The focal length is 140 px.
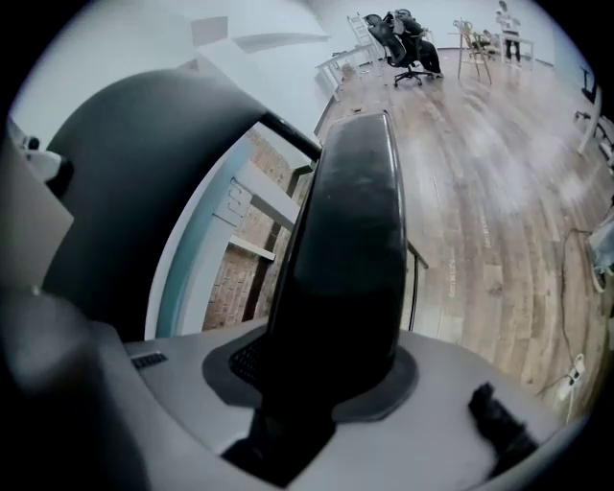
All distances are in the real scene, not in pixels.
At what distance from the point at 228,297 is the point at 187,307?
896 millimetres

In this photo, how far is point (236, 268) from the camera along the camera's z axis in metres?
0.971

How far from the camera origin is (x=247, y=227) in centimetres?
100.7

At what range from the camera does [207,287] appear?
195 millimetres

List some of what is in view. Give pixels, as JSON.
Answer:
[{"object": "wide matte seat panel", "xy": [350, 250]}]

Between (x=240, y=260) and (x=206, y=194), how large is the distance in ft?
2.997

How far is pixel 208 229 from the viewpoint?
0.635ft

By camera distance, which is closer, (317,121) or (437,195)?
(437,195)

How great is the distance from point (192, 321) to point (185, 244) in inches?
4.74

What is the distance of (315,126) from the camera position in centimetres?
174.0

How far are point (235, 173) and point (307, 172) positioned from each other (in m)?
1.417

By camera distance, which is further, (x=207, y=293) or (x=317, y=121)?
(x=317, y=121)

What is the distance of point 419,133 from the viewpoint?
2.766ft

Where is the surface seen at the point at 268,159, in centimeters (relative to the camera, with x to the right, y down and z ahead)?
(-38.3, -79.0, 118.8)

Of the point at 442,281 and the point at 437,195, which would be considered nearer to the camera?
the point at 442,281

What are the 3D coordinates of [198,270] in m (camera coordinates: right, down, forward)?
(-0.166, 0.038, 0.183)

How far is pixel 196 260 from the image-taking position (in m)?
0.180

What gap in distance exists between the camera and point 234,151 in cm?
19.3
